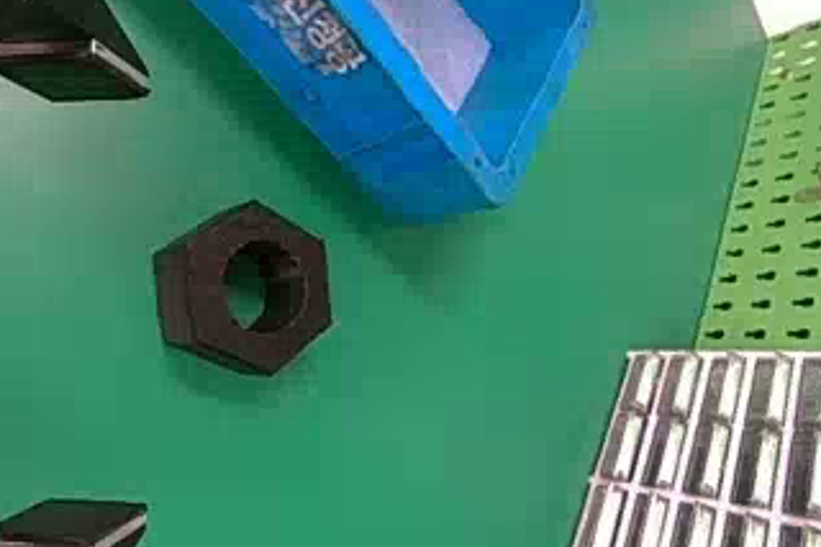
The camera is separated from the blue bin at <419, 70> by 31.5 centimeters.
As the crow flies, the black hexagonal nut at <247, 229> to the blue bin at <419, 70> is 13.2 centimeters.
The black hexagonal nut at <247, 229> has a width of 9.3 centimeters.
